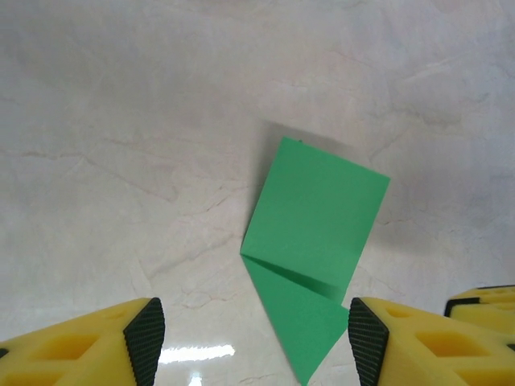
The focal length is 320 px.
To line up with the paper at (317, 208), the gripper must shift right.
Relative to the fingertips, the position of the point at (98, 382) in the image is lower.
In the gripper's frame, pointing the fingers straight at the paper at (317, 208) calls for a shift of 4.9 centimeters right and 4.4 centimeters down.
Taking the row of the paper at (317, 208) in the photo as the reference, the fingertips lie below it.
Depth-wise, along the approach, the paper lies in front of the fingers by 14.5 centimeters.
